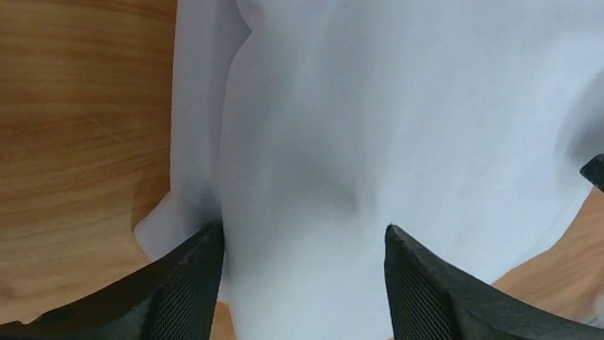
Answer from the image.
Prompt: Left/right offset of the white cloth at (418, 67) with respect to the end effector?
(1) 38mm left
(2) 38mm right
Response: 2

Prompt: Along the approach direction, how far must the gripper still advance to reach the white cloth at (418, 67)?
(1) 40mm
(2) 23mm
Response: 1

